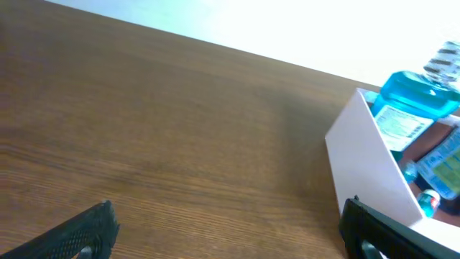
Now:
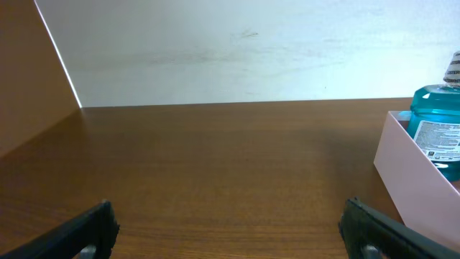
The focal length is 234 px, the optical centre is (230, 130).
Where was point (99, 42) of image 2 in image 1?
out of view
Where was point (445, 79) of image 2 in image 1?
[425, 67]
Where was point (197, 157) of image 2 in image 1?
[141, 89]
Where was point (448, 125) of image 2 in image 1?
[406, 115]
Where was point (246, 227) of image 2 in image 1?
[181, 177]
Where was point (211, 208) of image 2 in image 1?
[146, 148]
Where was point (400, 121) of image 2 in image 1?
[367, 102]
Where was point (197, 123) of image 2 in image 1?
[150, 51]
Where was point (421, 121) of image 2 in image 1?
[385, 106]
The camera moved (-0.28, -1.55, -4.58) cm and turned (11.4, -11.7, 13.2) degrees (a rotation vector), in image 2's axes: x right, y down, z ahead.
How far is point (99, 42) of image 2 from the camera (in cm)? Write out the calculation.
Match in image 1: out of view, so can't triangulate
Depth ≈ 59.5 cm
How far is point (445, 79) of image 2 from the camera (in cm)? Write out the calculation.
Match in image 1: (425, 67)
Lens distortion: small
Without the rotation = (425, 67) rotated by (-11.4, 11.7, -13.2) degrees = (488, 52)
Disparity in x = 488 - 445 = 43 px
Pixels from centre = 488 - 230 = 258 px
Depth = (focal length · move right - pixels from centre · move ahead) / disparity = (234 · (-0.28) - 258 · (-4.58)) / 43 = (-65.52 - (-1181.64)) / 43 = 1116.12 / 43 = 26.0 cm
